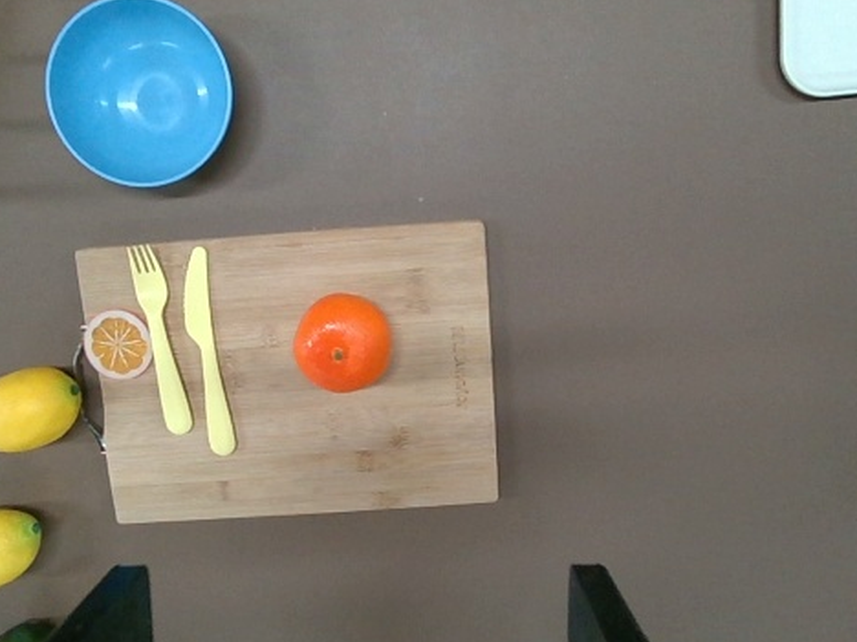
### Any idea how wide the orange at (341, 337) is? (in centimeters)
7.3 centimeters.

